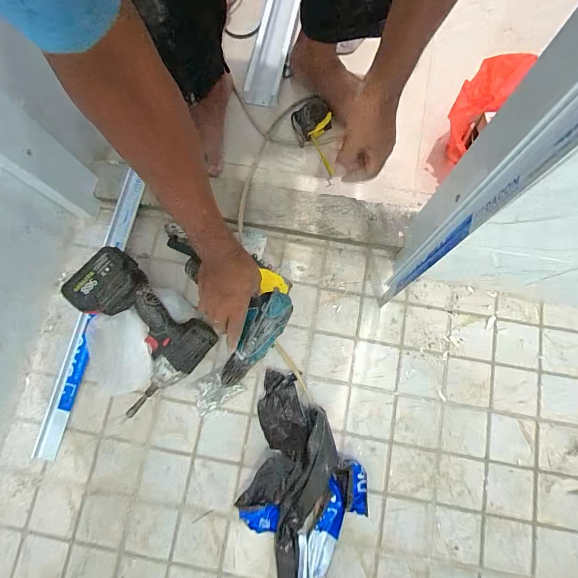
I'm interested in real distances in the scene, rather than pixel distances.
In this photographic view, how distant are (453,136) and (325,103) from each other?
269mm

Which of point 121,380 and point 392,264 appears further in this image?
point 392,264

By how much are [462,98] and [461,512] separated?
2.373 feet

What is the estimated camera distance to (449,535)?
0.565 metres

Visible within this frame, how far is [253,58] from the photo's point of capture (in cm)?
76.8

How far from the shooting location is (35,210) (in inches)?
23.28

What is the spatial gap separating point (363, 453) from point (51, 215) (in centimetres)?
70.5

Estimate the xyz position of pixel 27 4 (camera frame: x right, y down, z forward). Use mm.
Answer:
(-181, -197, 236)

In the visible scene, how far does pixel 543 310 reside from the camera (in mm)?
642

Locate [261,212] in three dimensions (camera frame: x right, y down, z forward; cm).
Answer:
(-5.3, -14.5, 64.6)

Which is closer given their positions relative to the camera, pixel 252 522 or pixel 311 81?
pixel 252 522

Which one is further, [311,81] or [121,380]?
[311,81]

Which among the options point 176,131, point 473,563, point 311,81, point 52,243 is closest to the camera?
point 176,131

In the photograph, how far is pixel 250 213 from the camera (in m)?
0.642

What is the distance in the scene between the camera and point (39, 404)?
2.041ft

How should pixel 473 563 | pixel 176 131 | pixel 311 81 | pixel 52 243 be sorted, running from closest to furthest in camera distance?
pixel 176 131 → pixel 473 563 → pixel 52 243 → pixel 311 81

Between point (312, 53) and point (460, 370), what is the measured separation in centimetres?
68.3

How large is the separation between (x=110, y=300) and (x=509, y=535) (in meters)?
0.763

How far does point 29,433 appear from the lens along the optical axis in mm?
605

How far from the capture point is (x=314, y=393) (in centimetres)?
61.0

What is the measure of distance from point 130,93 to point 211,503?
608mm

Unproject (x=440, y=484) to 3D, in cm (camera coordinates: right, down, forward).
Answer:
(25.7, 33.3, 58.2)

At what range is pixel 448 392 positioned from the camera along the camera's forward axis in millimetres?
613
